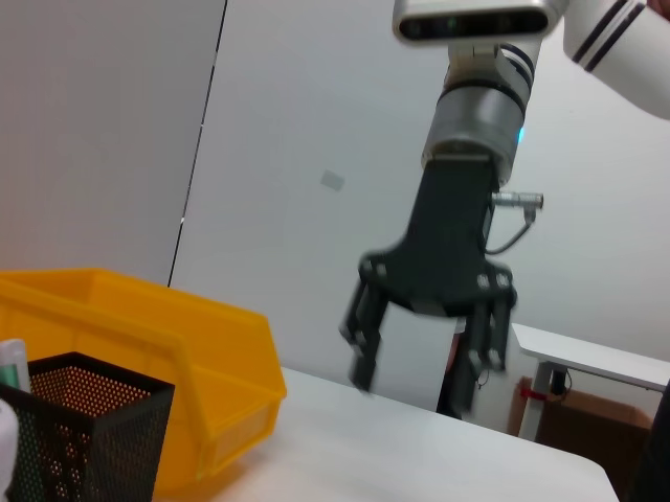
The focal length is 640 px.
From where the picture was taken, the trash can at (x=158, y=346) is about 0.438 m away.
The scene depth at the surface at (x=77, y=138) is 0.658 m.
Relative to the camera, the surface at (x=596, y=446) sits at a depth of 2.338 m.
The vector from the trash can at (x=158, y=346) to the surface at (x=596, y=446) has a length of 2.280 m.
The depth of the surface at (x=533, y=176) is 2.626 m.
Of the two, the surface at (x=353, y=473) and the surface at (x=216, y=247), the one nearest the camera is the surface at (x=353, y=473).
Looking at the surface at (x=105, y=78) and the surface at (x=607, y=109), the camera sits closer to the surface at (x=105, y=78).
